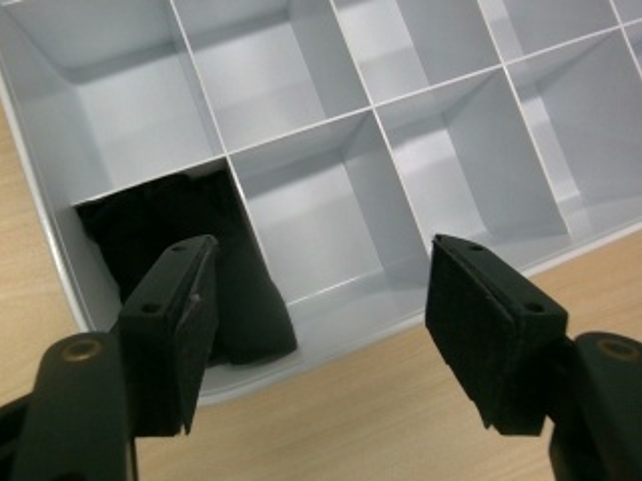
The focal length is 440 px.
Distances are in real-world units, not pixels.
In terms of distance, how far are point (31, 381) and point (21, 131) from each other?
0.406 ft

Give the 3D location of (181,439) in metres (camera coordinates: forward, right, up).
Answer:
(0.203, -0.067, -0.096)

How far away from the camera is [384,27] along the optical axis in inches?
9.43

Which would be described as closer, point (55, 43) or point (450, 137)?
point (55, 43)

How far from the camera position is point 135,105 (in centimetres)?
20.7

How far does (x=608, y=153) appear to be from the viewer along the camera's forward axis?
230 mm

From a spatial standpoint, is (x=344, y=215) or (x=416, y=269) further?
(x=344, y=215)

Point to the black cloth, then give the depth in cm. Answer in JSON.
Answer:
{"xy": [245, 303], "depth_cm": 15.6}

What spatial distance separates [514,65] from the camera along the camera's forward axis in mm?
193

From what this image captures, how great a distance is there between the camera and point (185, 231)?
0.521 ft

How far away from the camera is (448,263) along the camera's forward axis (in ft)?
0.303

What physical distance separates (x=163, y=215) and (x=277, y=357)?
0.066 metres

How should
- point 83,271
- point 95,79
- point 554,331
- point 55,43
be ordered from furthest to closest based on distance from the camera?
point 95,79 > point 55,43 > point 83,271 > point 554,331

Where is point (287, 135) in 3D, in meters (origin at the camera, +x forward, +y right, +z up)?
(0.170, -0.013, 0.041)

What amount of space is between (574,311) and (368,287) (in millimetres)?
124

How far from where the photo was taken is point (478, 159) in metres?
0.227

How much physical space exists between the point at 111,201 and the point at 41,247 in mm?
74

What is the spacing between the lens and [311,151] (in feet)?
0.702
